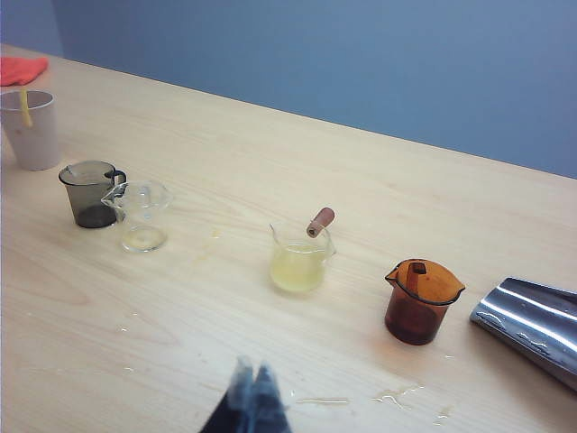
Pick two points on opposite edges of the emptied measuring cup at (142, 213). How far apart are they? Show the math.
True size ≈ 7.0 cm
Edge pixels: (121, 224), (171, 200)
Size in pixels = sqrt((171 - 121)^2 + (224 - 200)^2) = 55 px
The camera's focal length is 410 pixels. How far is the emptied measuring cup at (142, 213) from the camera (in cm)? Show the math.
Depth = focal length * true size / size in pixels = 410 * 7.0 / 55 = 52.2 cm
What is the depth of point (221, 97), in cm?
87.9
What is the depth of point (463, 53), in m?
0.67
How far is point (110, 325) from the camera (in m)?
0.37
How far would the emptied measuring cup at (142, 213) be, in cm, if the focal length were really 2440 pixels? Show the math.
Depth = focal length * true size / size in pixels = 2440 * 7.0 / 55 = 310.5 cm
